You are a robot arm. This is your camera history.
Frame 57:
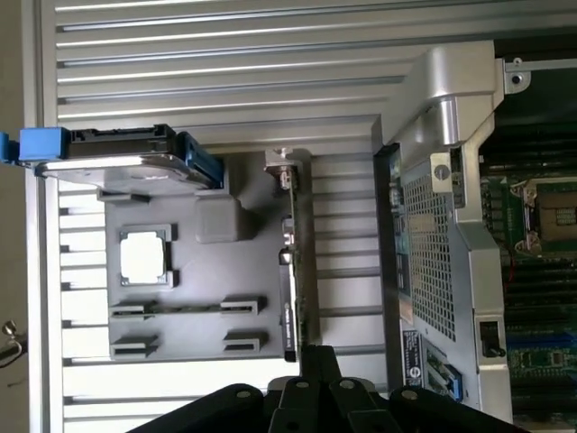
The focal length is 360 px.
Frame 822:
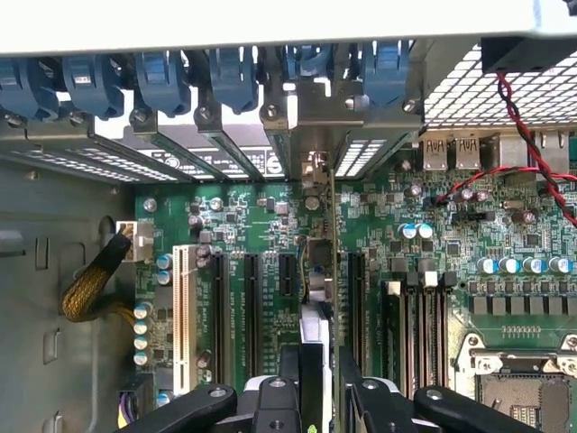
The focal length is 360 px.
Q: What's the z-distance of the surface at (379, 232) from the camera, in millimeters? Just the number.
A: 213
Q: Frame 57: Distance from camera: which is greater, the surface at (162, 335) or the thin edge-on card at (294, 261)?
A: surface at (162, 335)
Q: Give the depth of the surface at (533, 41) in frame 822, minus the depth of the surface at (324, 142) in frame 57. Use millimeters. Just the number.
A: -300
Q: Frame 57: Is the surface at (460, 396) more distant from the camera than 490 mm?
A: no
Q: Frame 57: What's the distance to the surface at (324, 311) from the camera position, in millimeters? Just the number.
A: 366
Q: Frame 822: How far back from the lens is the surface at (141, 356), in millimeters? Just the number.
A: 210
